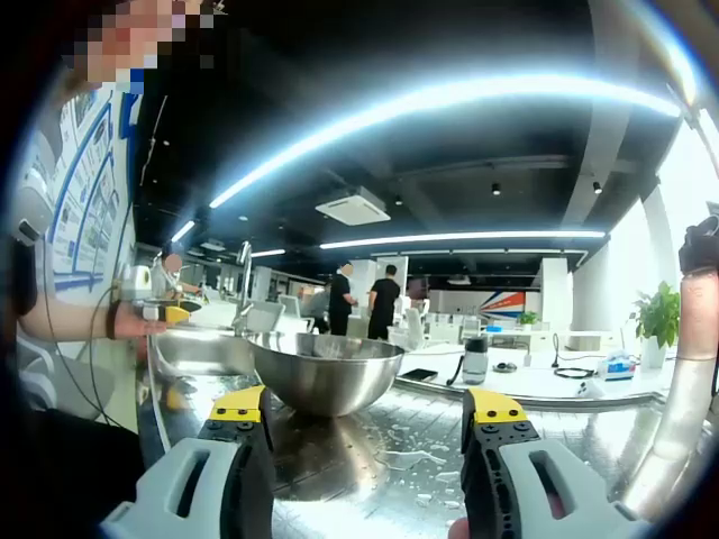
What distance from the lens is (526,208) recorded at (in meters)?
2.925

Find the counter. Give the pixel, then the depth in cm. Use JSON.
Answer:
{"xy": [426, 449], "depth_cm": 18.7}

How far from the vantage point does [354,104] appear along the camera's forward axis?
180.9cm

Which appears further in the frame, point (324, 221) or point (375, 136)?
point (324, 221)

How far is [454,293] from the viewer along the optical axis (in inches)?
201.40

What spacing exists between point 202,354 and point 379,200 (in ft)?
10.835

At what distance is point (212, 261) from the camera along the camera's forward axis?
16.587 ft

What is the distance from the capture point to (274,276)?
17.984 ft

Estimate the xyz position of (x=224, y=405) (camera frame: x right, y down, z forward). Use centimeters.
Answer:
(-5.9, 5.1, 7.1)

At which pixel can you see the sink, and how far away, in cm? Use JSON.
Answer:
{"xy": [198, 350], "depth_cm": 60.0}

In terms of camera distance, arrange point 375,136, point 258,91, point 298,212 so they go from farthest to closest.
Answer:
point 298,212 > point 375,136 > point 258,91

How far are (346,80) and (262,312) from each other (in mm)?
1948

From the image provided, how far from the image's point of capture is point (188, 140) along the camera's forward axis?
197.5 cm

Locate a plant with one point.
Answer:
(656,317)

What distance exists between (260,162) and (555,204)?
4231 mm

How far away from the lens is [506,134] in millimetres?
1786

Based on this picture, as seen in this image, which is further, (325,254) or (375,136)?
(325,254)

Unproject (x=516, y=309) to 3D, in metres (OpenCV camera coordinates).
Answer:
(3.130, 0.696, 4.415)

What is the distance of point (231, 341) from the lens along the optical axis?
2.245 ft

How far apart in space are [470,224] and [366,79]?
292.5 centimetres
